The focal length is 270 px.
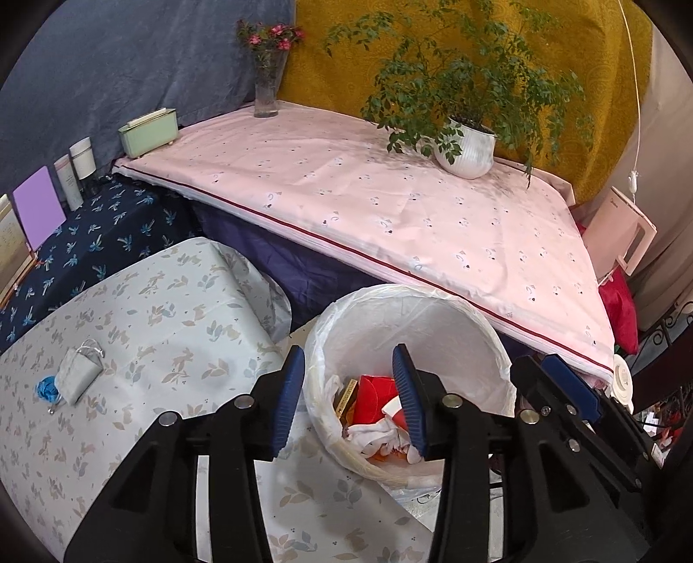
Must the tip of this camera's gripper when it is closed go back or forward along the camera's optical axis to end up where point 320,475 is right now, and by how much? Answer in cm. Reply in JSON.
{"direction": "forward", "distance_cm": 6.3}

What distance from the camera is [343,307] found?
0.305m

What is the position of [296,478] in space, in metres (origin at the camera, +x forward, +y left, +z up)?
(0.189, 0.046, -0.178)

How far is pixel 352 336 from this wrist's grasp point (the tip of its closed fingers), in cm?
24.5

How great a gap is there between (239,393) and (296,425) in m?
0.068

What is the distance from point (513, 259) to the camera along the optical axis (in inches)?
15.34

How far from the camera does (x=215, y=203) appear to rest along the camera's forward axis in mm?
432

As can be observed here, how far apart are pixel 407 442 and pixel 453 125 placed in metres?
0.650

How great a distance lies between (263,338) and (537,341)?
14.42 inches

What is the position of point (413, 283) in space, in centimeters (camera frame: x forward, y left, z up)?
(35.3, -9.0, -0.2)

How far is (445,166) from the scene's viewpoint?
59.3 centimetres

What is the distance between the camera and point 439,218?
0.441 meters

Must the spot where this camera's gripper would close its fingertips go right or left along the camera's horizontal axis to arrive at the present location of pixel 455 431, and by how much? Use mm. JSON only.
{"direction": "right", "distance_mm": 32}

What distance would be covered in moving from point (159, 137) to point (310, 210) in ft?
2.129

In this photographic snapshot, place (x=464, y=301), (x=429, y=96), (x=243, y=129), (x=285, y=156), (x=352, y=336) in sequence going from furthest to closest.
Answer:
(x=243, y=129) > (x=285, y=156) > (x=429, y=96) > (x=352, y=336) > (x=464, y=301)

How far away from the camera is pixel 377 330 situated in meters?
0.394

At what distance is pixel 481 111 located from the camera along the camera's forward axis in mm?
521

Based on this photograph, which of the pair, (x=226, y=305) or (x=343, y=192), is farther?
(x=343, y=192)

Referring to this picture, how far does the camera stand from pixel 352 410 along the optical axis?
40.7 centimetres

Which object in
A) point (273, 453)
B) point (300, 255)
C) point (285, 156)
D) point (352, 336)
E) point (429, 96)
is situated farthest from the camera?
point (300, 255)

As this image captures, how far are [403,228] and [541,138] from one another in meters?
0.506

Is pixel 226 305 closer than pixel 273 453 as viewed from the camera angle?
No

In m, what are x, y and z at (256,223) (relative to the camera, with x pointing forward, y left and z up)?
(0.410, 0.148, 0.095)

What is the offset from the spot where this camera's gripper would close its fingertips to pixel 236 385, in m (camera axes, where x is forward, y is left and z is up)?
(0.115, 0.115, -0.074)

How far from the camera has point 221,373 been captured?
251 mm

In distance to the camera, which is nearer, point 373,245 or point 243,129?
point 373,245

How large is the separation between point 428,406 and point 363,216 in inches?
13.79
